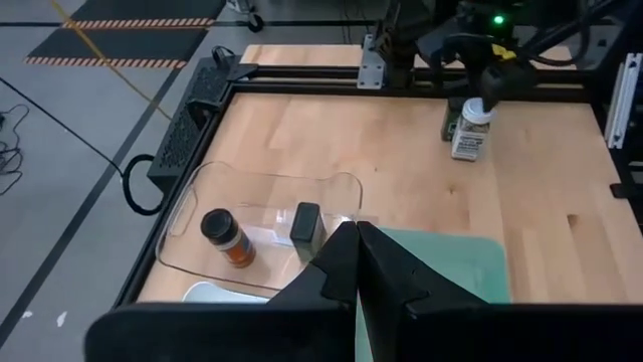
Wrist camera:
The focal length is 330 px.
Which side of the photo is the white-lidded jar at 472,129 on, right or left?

right

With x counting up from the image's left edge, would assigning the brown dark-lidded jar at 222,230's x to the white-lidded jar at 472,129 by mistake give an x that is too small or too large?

too small

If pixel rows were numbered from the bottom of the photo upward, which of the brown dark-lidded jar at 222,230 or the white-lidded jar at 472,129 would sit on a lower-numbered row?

the brown dark-lidded jar

